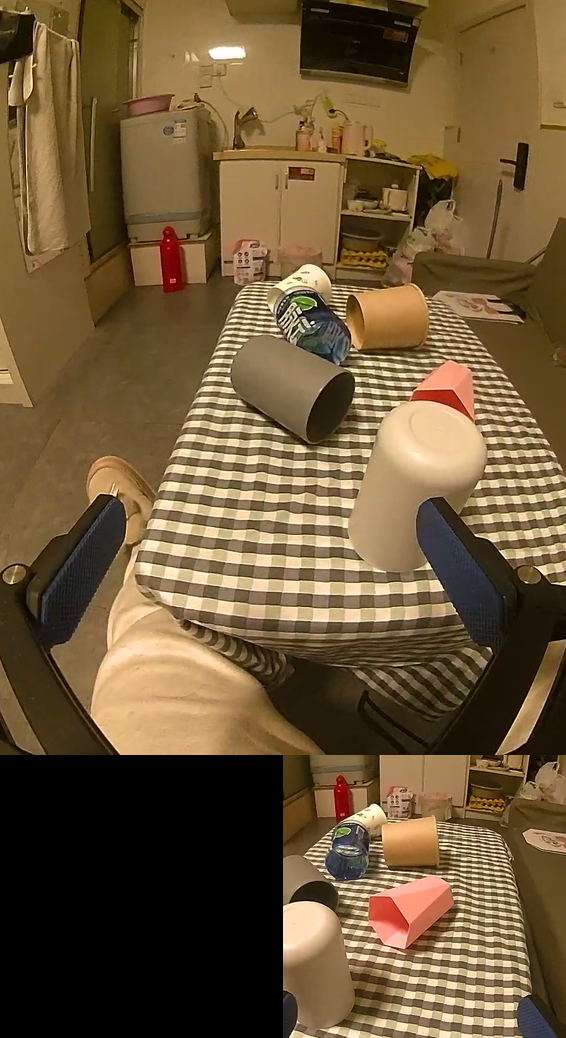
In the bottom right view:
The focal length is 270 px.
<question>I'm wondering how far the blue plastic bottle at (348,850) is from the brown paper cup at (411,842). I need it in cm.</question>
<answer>approximately 9.7 cm</answer>
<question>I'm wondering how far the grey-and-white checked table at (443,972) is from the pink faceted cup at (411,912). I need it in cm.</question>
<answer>approximately 7.3 cm</answer>
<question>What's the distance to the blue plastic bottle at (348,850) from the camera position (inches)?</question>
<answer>approximately 15.1 in</answer>
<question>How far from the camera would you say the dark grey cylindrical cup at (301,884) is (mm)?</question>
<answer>approximately 287 mm</answer>
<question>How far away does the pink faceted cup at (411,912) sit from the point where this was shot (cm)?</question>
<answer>approximately 27.4 cm</answer>
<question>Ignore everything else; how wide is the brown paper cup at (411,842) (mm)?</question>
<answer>approximately 88 mm</answer>
